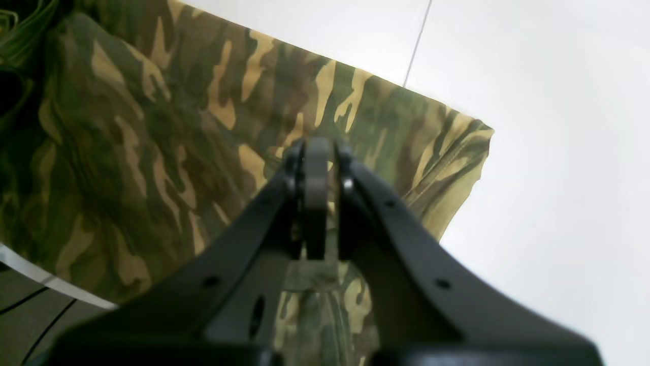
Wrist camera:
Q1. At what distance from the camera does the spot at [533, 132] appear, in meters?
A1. The camera is 0.215 m from the spot at [533, 132].

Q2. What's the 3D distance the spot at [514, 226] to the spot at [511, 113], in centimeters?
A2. It comes to 8.9 cm.

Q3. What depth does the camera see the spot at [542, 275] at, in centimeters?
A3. The spot at [542, 275] sits about 22.4 cm away.

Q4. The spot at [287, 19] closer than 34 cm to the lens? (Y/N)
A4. Y

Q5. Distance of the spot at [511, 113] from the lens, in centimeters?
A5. The camera is 21.5 cm from the spot at [511, 113].

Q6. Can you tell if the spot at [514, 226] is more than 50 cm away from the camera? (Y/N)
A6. N

